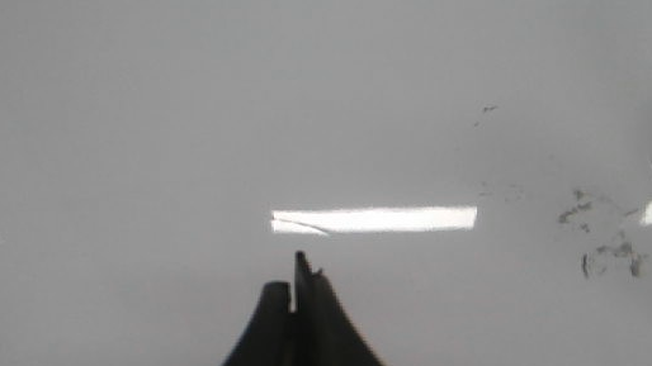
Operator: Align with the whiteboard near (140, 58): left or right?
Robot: Left
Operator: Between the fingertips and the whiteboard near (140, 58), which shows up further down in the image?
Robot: The fingertips
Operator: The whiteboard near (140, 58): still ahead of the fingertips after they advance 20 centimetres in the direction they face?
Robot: Yep
